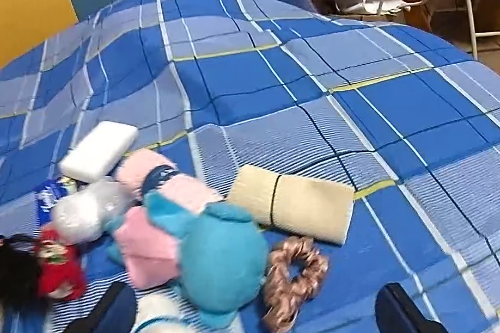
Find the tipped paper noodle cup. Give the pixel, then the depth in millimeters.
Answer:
not in view
Point to the white sponge block, then give the depth in millimeters.
Answer:
x=100, y=149, 355 mm
Tell me how far into the scene the satin scrunchie sits, measured from the camera. Give it in millimeters. No need to be exact. Just the number.
Answer:
225
